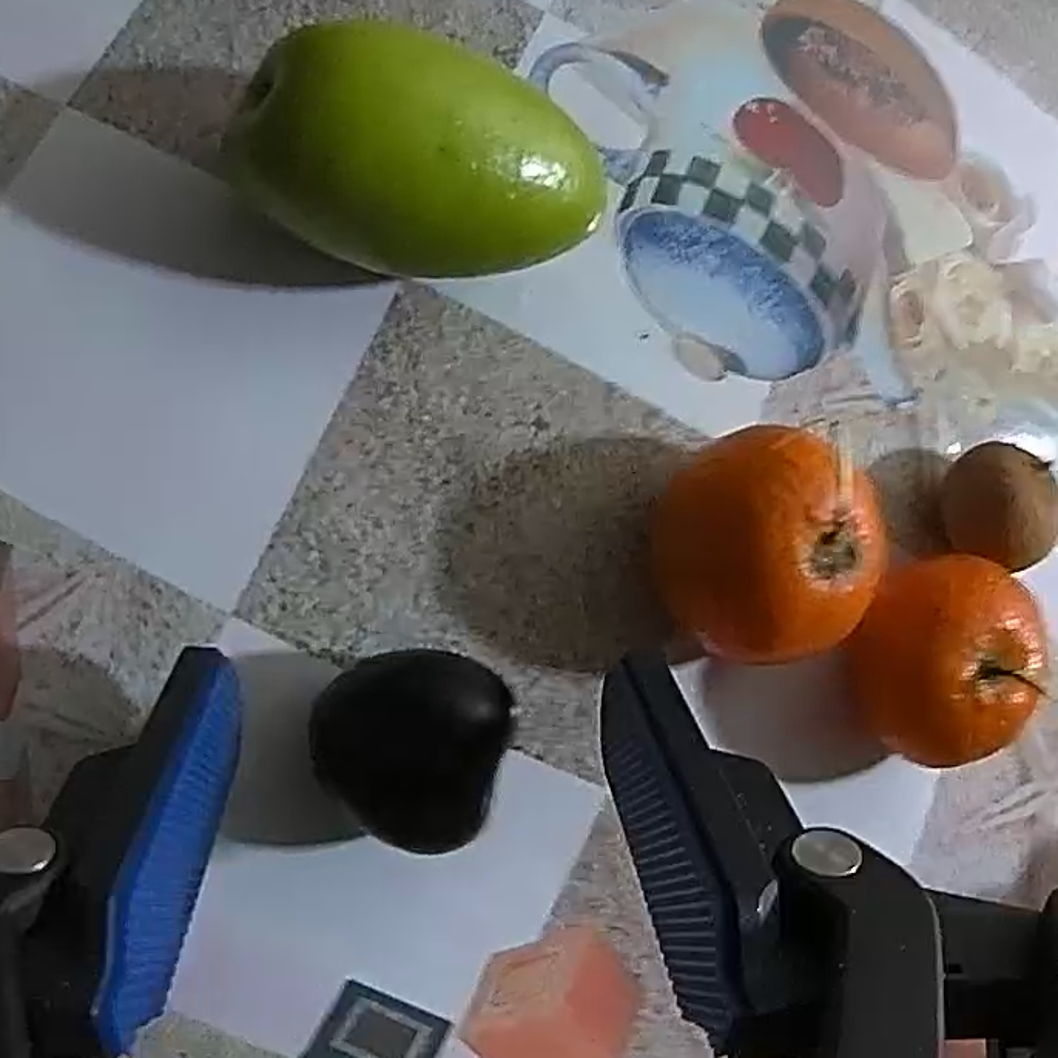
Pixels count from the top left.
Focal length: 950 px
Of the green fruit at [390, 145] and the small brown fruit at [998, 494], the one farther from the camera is the small brown fruit.
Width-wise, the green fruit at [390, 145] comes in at 0.035 m.
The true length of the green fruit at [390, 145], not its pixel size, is 0.053 m.
